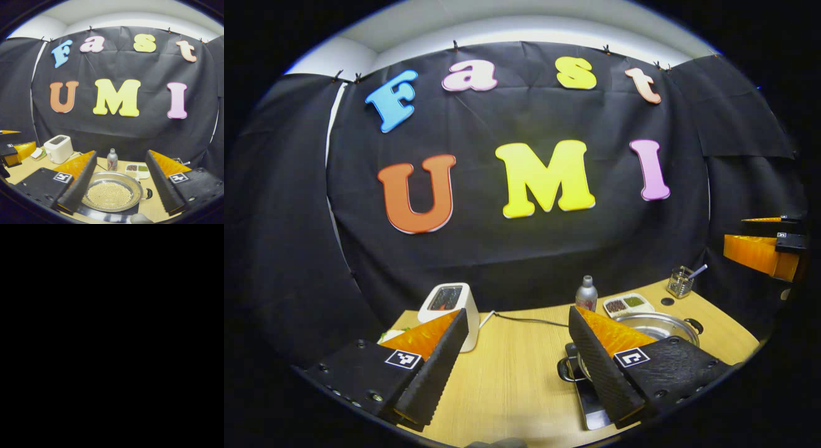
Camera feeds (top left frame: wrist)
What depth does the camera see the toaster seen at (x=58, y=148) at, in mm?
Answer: Approx. 565 mm.
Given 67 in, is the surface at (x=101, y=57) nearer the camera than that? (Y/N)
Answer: Y.
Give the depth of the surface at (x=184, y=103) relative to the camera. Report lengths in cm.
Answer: Approx. 59.0 cm.
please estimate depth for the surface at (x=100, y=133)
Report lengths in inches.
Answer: Approx. 30.3 in.
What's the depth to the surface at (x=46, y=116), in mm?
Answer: Approx. 870 mm.
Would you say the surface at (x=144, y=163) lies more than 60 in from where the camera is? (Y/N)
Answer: N.
